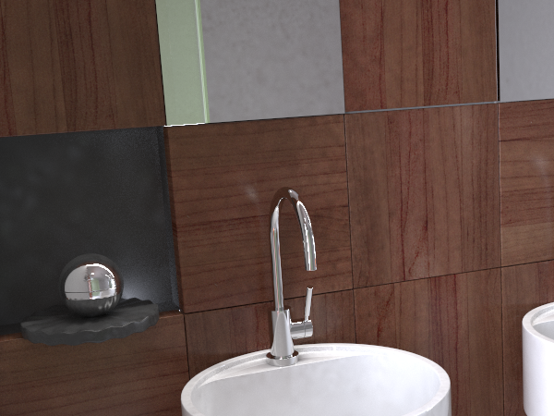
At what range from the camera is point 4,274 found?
1408mm

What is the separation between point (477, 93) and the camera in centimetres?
153

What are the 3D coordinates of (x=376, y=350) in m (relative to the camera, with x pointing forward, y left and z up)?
(1.41, -0.17, -0.25)

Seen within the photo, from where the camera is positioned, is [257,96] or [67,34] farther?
[257,96]

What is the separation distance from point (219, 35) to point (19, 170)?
407 mm

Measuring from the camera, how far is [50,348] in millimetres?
1330

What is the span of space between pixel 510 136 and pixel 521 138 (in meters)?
0.03

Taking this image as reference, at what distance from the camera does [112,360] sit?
136 centimetres

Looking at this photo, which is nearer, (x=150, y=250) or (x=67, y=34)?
(x=67, y=34)

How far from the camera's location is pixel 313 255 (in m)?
1.21

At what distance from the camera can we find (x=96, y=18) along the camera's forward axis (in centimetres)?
130

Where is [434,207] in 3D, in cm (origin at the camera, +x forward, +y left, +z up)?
(153, -29, 0)

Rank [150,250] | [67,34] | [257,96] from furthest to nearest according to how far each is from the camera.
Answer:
[150,250] → [257,96] → [67,34]

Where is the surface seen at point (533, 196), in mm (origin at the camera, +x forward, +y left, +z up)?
(1596, -502, 22)

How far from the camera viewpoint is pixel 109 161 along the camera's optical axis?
145 cm

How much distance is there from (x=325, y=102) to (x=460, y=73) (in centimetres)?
27

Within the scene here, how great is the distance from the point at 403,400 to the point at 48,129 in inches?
28.9

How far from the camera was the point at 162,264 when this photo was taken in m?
1.49

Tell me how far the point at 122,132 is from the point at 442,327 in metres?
0.70

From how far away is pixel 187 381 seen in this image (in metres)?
1.41

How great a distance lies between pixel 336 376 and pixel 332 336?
98 millimetres

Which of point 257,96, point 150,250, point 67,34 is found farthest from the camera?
point 150,250

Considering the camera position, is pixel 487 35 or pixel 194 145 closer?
pixel 194 145
